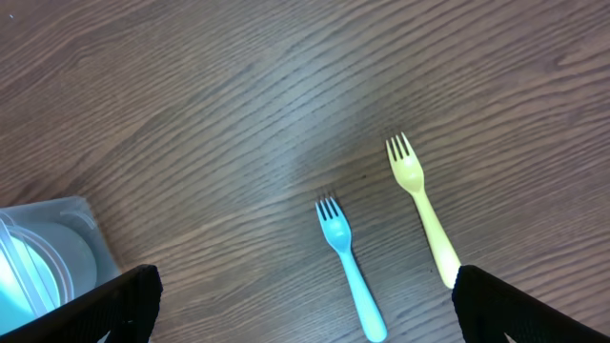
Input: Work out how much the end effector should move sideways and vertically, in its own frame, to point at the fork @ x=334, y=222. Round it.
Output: 3 centimetres right, 10 centimetres down
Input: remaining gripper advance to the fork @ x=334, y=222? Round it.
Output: 18 centimetres
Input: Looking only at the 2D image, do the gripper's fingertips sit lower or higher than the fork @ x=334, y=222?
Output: lower
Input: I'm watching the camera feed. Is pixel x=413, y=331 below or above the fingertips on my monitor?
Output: below
